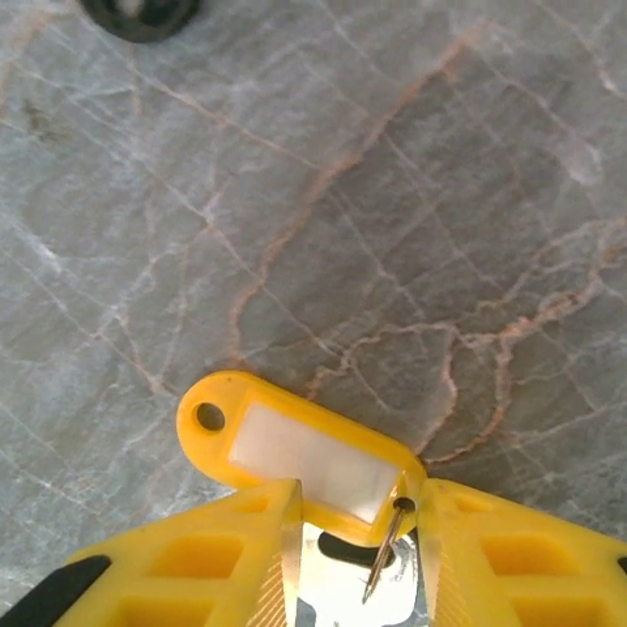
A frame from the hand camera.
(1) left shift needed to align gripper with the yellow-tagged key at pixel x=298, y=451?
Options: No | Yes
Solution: Yes
